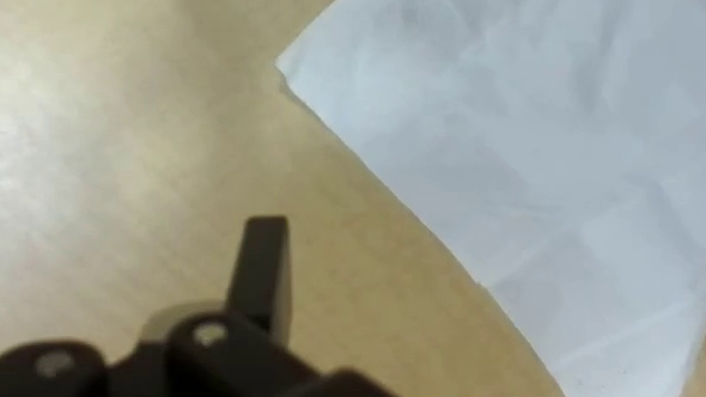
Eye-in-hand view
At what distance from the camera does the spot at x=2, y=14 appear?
Around 279 mm.
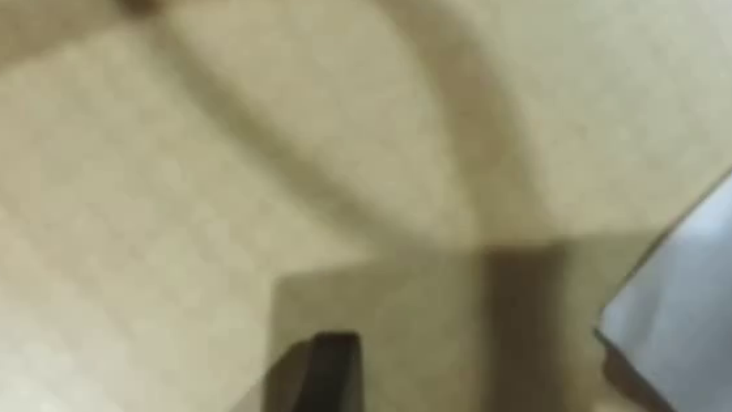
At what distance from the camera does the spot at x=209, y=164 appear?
Around 161 mm.
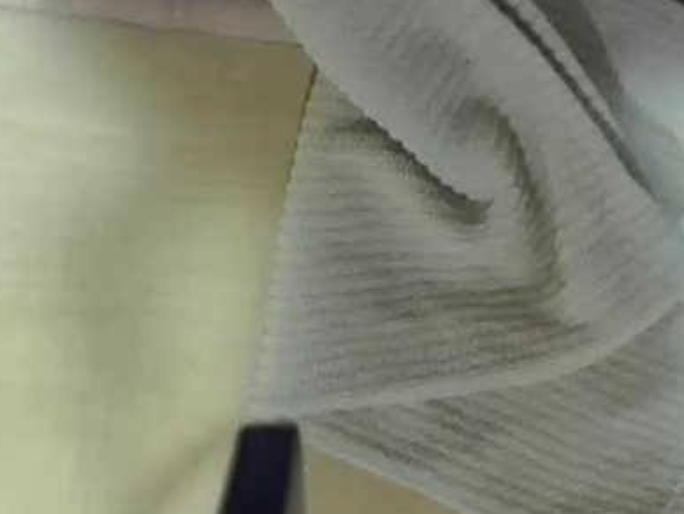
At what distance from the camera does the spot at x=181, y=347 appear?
Around 497 mm.
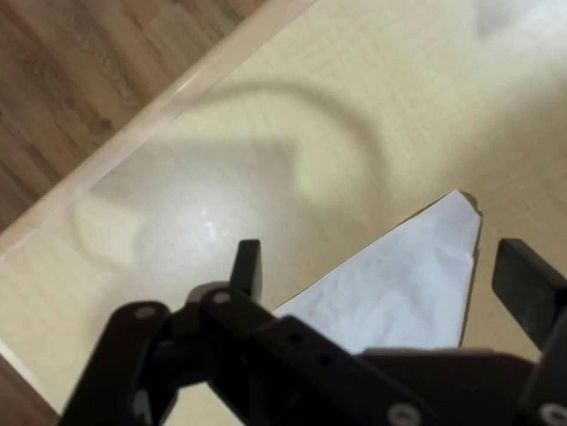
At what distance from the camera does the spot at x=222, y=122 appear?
Around 328 mm.
